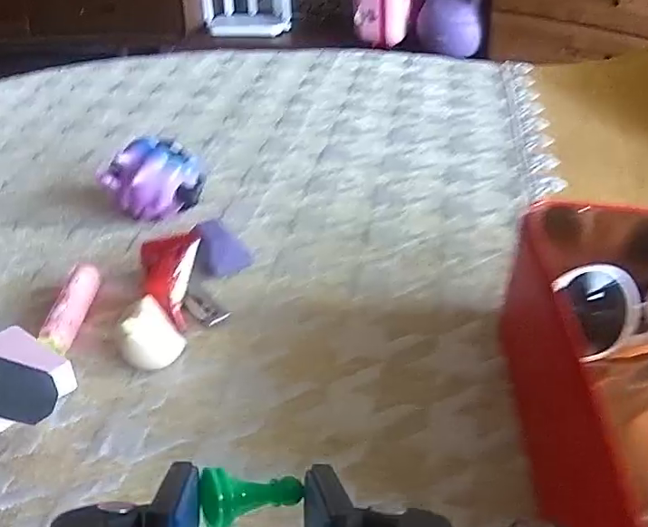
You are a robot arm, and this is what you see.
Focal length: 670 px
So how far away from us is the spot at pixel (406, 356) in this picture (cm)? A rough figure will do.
From the lens, the spot at pixel (406, 356) is about 30 cm away.
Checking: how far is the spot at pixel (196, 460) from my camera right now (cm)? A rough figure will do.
In this image, the depth of the spot at pixel (196, 460) is roughly 25 cm.
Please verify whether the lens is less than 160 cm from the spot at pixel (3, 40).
nope
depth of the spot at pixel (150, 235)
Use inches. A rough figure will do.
Measured from the camera, the spot at pixel (150, 235) is 15 in away.
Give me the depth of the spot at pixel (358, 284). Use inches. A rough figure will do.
The distance between the lens and the spot at pixel (358, 284) is 14 in.
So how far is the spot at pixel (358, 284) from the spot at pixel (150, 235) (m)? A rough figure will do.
The distance from the spot at pixel (358, 284) to the spot at pixel (150, 235) is 0.13 m.
